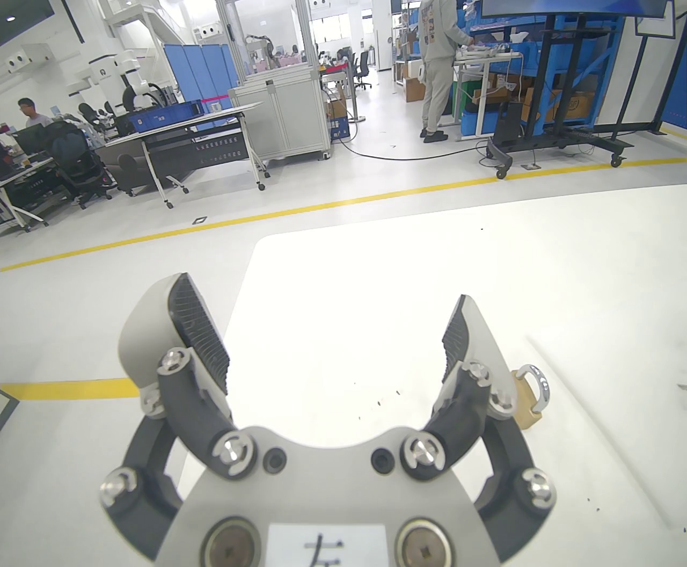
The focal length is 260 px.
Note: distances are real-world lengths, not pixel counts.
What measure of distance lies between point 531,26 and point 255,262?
3.43 meters

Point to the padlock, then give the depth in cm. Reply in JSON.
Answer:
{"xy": [528, 398], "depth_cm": 22.4}

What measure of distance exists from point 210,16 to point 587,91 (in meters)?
7.71

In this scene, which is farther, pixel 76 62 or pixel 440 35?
pixel 76 62

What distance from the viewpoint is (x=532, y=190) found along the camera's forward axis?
1797 mm

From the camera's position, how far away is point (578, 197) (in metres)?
0.45

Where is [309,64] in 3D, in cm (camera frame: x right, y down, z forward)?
(-23.2, -212.9, 237.5)

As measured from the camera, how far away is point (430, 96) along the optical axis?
2.57m

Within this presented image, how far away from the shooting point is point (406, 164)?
2469 millimetres

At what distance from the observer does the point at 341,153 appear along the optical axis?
2.97 meters

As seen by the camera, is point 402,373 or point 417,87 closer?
point 402,373

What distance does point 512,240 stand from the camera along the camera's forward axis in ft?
1.32

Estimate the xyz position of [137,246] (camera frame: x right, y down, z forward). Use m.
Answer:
(-1.724, -0.347, 2.184)

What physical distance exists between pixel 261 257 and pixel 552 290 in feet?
1.48

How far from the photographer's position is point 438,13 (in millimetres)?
2015

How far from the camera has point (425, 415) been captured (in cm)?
25.3

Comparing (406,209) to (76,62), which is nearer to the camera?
(406,209)

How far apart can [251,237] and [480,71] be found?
2833 millimetres
